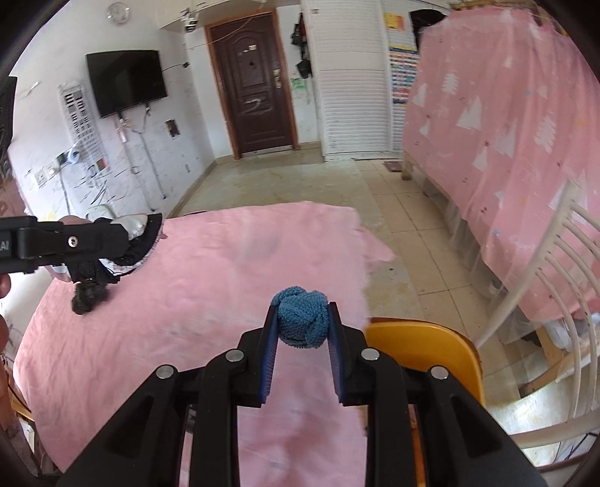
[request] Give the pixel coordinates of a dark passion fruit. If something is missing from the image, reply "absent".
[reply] absent
[request] How far back from the lens is the blue ball, in cm? Digits only. If something is missing from the image, reply "absent".
[reply] 11
[request] Which one's nearer, the spot at pixel (132, 177) or the spot at pixel (294, 195)?
[reply] spot at pixel (132, 177)
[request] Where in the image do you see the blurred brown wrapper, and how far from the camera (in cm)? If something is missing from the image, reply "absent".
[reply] absent
